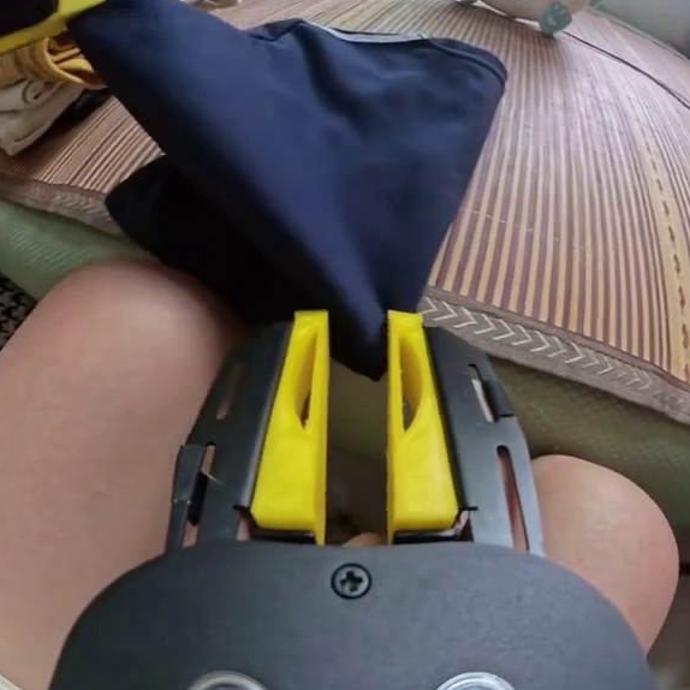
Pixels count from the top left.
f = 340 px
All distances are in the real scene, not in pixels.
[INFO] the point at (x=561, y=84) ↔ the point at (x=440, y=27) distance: 225 mm
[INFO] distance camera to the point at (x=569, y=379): 202 mm
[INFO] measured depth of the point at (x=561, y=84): 331 mm
